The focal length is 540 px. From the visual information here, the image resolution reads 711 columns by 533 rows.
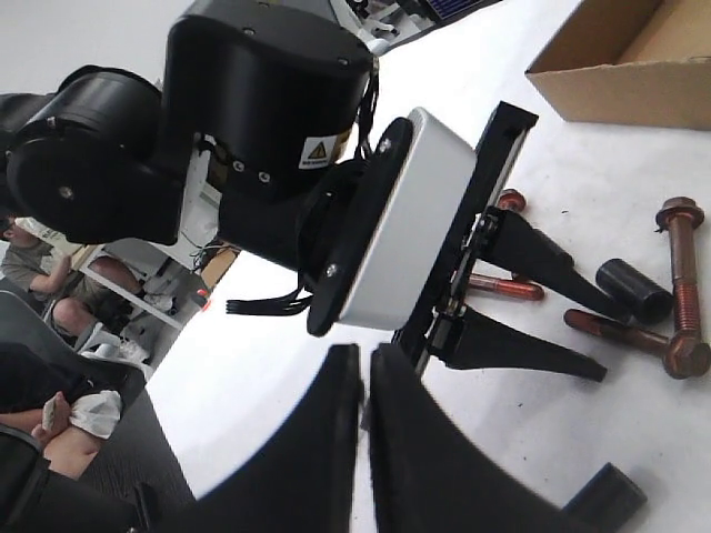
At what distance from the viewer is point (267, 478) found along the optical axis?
0.07 m

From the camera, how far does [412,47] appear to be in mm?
776

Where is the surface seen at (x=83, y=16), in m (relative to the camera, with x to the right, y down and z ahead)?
(-1.548, -1.272, 3.065)

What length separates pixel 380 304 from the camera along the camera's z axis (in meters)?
0.17

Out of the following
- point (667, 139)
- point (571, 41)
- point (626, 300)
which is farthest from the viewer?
point (571, 41)

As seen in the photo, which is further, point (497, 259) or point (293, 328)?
point (293, 328)

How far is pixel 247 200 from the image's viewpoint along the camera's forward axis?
0.23 meters

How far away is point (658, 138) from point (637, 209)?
5.3 cm

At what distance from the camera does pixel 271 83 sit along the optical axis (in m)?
0.19

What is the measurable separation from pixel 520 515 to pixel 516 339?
17.5 centimetres

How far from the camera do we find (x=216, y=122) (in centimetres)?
20.8

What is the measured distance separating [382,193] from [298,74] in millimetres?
53

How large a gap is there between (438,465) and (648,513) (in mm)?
184

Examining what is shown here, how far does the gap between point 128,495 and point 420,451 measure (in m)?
0.60

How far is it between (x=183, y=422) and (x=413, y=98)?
0.45 m

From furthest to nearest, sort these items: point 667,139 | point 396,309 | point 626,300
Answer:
point 667,139
point 626,300
point 396,309

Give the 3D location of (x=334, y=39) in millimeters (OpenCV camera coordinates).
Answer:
(-10, -78, 208)

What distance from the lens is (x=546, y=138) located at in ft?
1.33

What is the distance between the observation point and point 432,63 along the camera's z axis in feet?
2.21

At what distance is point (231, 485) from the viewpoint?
69 millimetres

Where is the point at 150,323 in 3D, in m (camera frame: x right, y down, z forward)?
(-1.340, 0.514, 3.482)

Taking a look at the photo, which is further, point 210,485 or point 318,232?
point 210,485
